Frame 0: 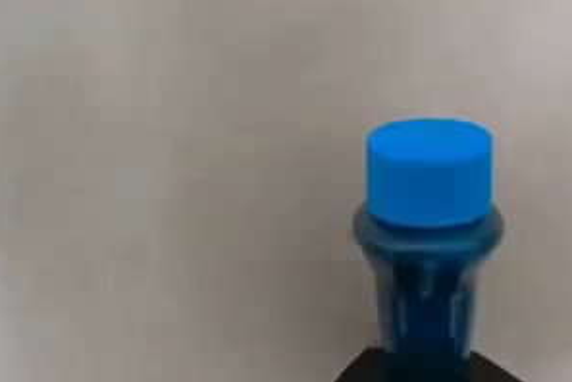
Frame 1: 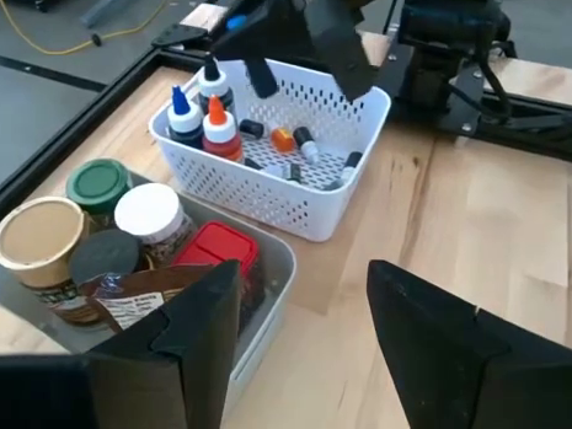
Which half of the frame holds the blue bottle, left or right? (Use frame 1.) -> left
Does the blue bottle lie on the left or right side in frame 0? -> right
